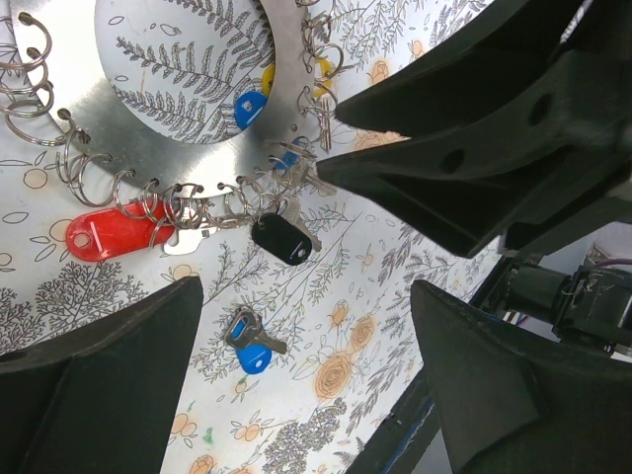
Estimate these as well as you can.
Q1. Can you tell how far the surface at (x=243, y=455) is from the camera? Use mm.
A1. approx. 271 mm

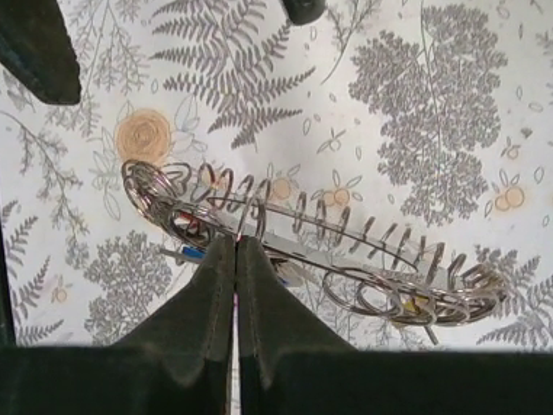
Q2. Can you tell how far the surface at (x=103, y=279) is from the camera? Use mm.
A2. approx. 367 mm

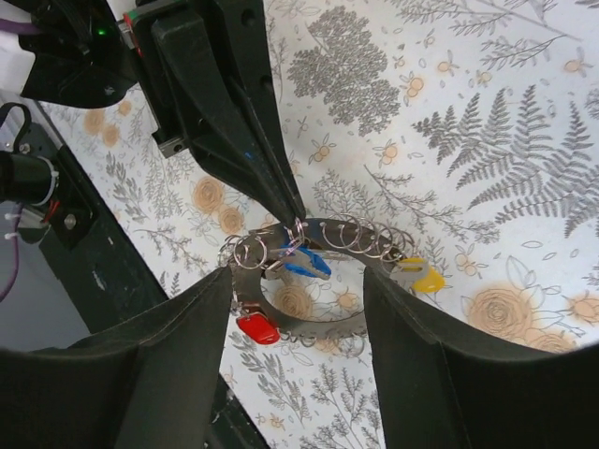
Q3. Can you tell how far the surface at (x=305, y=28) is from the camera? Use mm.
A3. approx. 354 mm

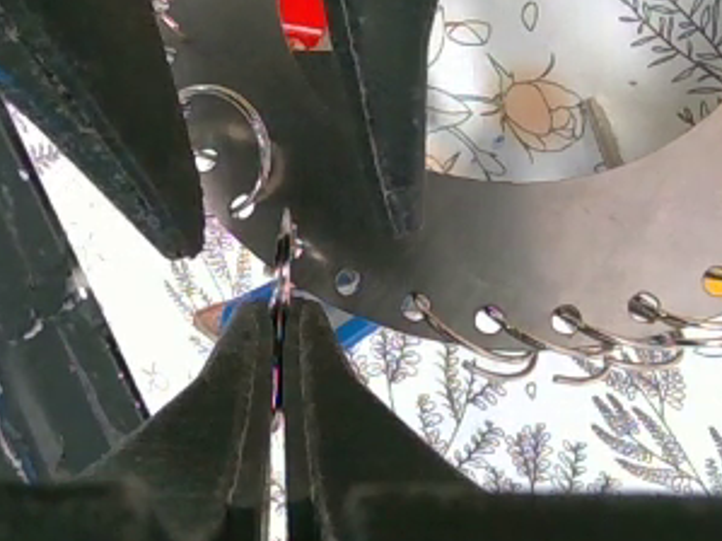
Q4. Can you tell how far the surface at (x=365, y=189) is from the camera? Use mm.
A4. approx. 156 mm

